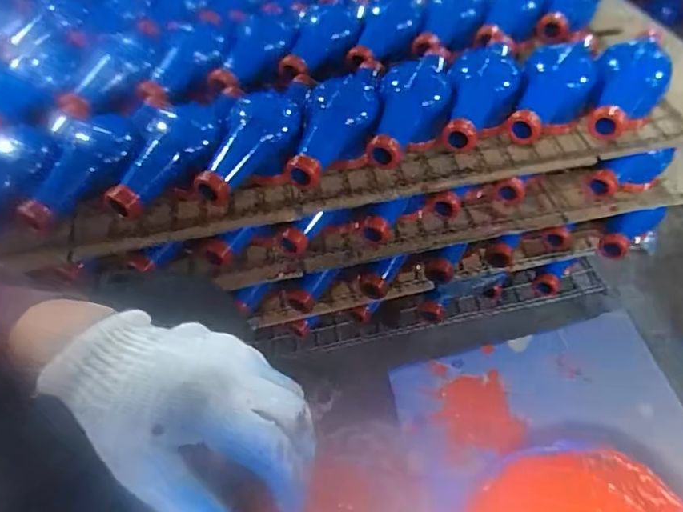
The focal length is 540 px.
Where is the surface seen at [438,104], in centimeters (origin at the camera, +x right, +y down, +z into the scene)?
(11.8, -18.4, 64.6)

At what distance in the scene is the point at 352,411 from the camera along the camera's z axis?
777mm

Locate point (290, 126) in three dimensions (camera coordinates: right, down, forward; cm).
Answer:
(-6.0, -15.2, 62.9)

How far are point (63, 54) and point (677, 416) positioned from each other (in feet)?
2.90

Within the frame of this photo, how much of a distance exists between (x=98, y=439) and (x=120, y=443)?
0.040 feet

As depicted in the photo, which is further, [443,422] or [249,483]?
[249,483]

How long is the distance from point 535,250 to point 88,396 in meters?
0.71

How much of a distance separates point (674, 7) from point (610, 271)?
0.92m

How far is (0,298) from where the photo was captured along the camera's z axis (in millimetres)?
320

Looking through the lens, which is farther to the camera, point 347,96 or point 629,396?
point 347,96

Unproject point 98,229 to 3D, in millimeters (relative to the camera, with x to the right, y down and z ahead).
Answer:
(-284, -31, 633)

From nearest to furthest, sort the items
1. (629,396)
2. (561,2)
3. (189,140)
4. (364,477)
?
(629,396) → (189,140) → (364,477) → (561,2)

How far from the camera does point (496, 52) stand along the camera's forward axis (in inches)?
26.93

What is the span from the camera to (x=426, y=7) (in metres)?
0.81

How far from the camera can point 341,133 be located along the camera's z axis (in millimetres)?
636

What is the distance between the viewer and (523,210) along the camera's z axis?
0.74 metres

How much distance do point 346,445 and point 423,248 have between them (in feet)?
0.96

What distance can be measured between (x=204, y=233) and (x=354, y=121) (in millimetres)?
220

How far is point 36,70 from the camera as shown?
750 millimetres

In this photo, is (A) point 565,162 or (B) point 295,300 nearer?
(A) point 565,162

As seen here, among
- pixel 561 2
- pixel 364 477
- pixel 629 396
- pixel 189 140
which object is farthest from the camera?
pixel 561 2

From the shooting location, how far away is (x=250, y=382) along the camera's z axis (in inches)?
11.20

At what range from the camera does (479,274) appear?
805 mm
